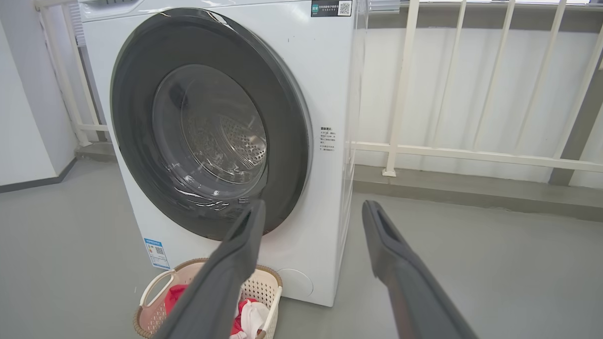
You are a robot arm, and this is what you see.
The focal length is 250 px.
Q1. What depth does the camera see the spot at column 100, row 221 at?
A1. 104.1 cm.

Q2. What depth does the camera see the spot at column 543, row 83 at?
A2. 106.1 cm.

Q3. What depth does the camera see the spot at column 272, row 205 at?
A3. 50.2 cm.

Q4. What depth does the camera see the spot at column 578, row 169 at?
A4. 108.3 cm.

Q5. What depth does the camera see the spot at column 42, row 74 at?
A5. 138.2 cm.

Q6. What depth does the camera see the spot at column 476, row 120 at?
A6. 118.9 cm.

